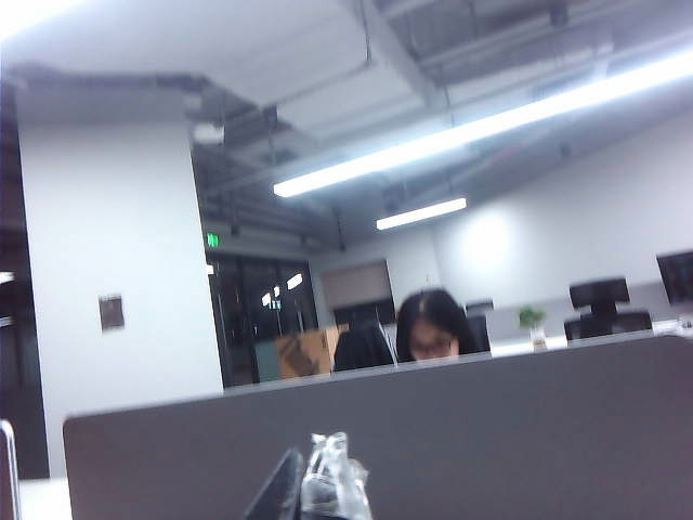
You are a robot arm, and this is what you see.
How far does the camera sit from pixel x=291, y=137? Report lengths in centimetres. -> 471.1
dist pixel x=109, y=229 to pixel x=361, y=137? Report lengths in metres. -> 2.544
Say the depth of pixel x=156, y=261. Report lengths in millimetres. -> 3406
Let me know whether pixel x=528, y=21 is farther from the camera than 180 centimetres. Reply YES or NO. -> YES
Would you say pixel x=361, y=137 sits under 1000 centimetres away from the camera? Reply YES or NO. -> YES
